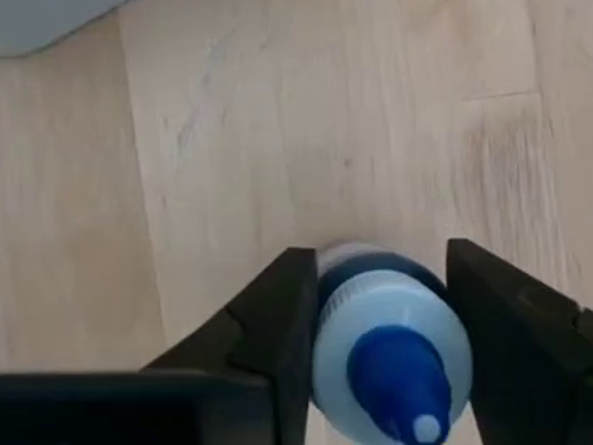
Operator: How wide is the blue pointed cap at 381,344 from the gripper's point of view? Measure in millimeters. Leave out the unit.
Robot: 17
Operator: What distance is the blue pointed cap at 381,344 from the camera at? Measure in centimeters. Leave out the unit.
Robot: 7.6
